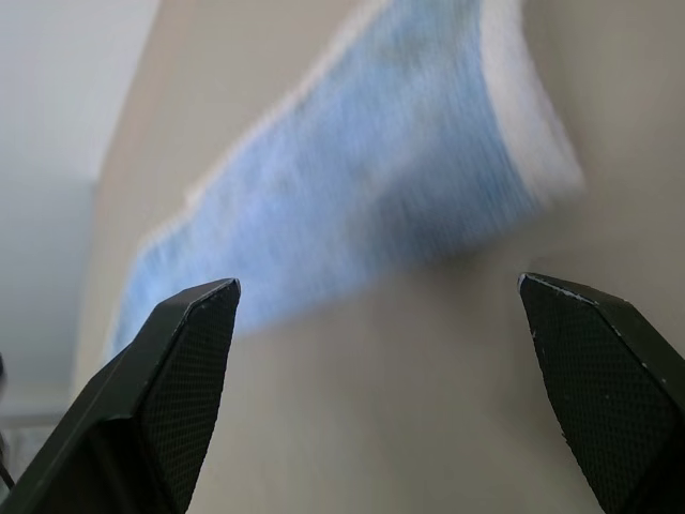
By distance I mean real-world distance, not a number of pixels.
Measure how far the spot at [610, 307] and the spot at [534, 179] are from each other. 33mm or so.
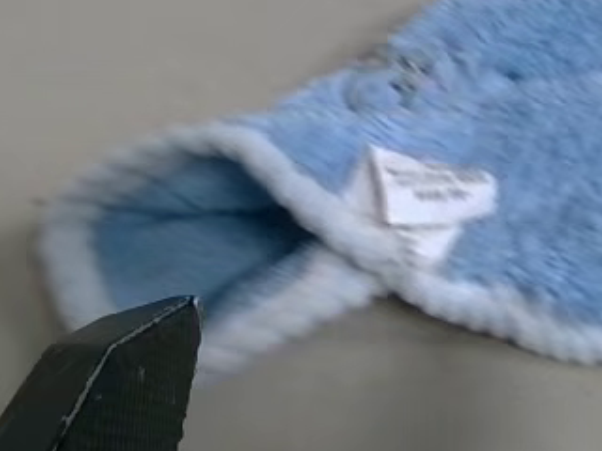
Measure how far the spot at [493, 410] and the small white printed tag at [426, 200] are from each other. 43mm or so.
